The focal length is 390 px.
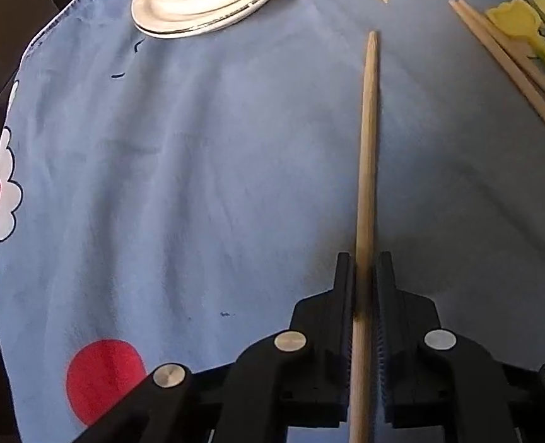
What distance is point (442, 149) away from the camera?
13.3cm

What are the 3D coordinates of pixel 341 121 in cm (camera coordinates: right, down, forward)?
(2.7, -4.0, 14.8)

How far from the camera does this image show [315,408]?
0.220 ft

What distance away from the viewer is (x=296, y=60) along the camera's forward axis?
6.54 inches

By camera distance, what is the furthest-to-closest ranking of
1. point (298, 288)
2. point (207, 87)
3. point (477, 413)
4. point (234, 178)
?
point (207, 87)
point (234, 178)
point (298, 288)
point (477, 413)

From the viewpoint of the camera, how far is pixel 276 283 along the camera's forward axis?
0.436 feet

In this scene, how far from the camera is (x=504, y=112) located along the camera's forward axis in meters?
0.131

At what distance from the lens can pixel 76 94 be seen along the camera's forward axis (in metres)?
0.191

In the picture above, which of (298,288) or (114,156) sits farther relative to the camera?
(114,156)

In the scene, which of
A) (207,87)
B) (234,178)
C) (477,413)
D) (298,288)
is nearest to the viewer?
(477,413)

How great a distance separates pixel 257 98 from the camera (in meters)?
0.163

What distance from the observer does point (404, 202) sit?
0.130m

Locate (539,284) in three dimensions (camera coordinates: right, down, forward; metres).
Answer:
(0.087, 0.024, 0.106)

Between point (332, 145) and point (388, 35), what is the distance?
6.5cm

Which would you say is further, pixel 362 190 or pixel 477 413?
pixel 362 190

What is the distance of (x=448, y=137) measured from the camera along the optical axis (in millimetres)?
134

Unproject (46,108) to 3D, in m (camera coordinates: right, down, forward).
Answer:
(-0.135, -0.058, 0.193)

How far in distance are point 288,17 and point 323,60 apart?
38 millimetres

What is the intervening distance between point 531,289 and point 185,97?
0.163 meters

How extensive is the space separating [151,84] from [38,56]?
118 millimetres

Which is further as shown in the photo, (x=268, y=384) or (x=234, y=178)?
(x=234, y=178)

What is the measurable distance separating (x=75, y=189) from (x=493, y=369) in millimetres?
176

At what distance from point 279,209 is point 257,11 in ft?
0.376
